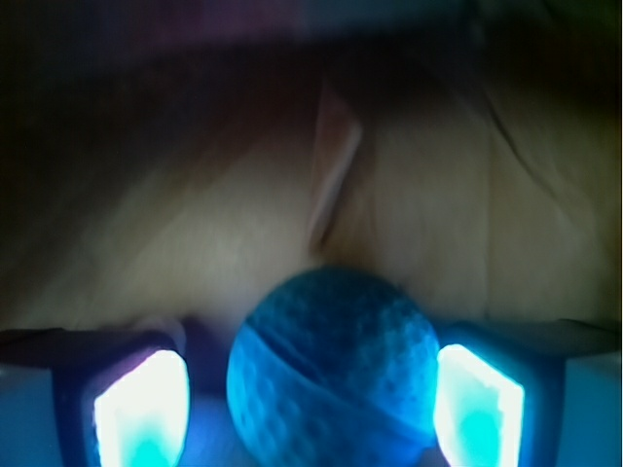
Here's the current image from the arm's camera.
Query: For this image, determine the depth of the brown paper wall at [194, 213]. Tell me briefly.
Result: Somewhere near 79 millimeters.
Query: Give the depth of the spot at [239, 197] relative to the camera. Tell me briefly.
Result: Roughly 79 millimeters from the viewpoint.
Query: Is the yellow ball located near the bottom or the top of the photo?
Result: Near the bottom, but it is blue.
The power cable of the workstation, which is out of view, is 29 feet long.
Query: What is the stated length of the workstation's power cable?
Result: 29 feet
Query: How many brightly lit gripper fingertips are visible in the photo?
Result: There are two brightly lit gripper fingertips visible.
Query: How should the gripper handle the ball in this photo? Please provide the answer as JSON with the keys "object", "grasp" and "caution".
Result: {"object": "ball", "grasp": "Close the gripper evenly on opposite sides of the ball, near its middle.", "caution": "Use moderate force, since a round object may roll or slip away."}
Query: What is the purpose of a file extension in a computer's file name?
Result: A file extension indicates the type of the file, which helps the computer choose a suitable program to open it.
